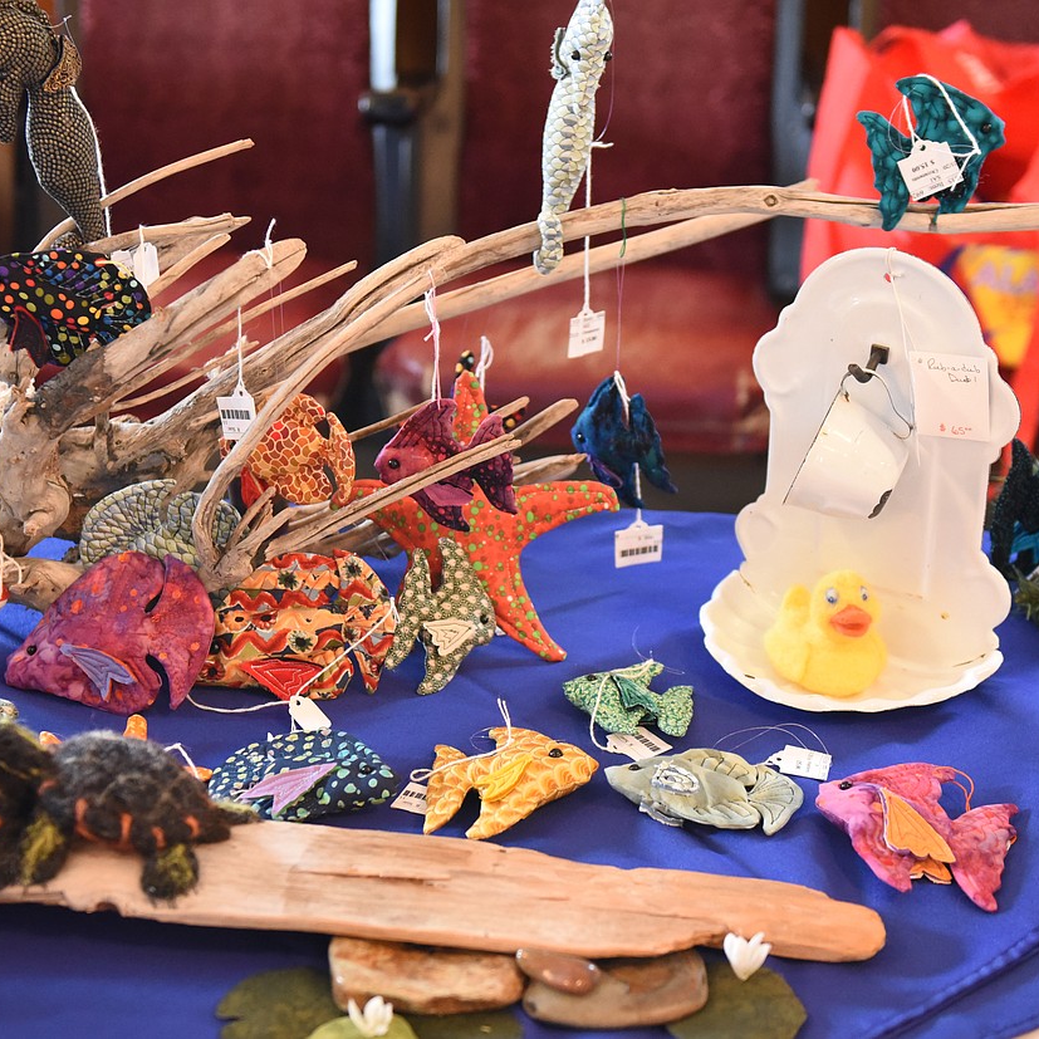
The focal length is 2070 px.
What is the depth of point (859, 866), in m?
1.131
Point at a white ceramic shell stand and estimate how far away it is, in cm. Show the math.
Position in the image: (908, 522)
Edges: (868, 707), (877, 249)
Size in the image = √((877 - 868)² + (707 - 249)²) = 458 px
True size ≈ 28.3 cm
Depth = focal length × true size / size in the image = 2070 × 28.3 / 458 = 127.9 cm
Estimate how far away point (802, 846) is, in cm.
113.6
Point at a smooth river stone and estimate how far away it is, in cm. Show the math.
Position in the image: (422, 976)
Edges: (329, 968), (522, 986)
Size in the image = √((522 - 329)² + (986 - 968)²) = 194 px
True size ≈ 9.6 cm
Depth = focal length × true size / size in the image = 2070 × 9.6 / 194 = 102.4 cm
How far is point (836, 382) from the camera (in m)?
1.275
